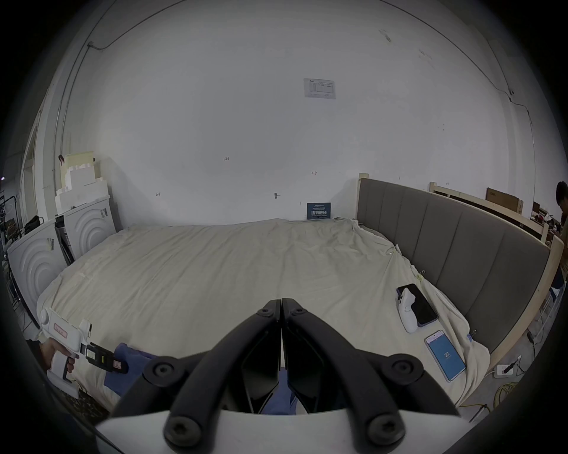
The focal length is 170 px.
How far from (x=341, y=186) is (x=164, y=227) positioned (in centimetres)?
139.7

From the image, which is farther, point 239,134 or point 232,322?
point 239,134

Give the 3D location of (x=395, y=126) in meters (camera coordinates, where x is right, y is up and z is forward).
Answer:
(0.880, 0.798, 0.985)

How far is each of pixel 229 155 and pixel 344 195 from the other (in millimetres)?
878

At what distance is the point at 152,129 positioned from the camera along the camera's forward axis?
0.93 metres

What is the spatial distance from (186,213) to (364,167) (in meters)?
1.41

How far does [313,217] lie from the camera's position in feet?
4.04

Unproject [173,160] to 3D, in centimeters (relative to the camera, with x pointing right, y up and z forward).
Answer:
(-84.9, 51.2, 104.1)

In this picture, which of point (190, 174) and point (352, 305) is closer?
point (352, 305)

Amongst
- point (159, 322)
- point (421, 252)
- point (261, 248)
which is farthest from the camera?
point (261, 248)

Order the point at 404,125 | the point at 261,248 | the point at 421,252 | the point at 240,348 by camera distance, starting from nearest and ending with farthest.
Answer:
the point at 240,348
the point at 421,252
the point at 261,248
the point at 404,125

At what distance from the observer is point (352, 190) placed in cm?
116.8

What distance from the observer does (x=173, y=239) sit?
888mm

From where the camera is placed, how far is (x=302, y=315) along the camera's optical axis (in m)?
0.08

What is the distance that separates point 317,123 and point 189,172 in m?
0.99

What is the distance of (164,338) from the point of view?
30.3 centimetres

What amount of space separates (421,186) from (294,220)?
1.20 metres

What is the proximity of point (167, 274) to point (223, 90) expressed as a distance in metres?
1.21

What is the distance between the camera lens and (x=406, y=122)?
3.151 ft

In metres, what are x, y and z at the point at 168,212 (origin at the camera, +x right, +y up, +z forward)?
(-0.954, 0.120, 1.175)

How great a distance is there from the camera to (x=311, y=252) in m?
0.72

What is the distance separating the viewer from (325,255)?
0.69 m

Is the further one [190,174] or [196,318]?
[190,174]
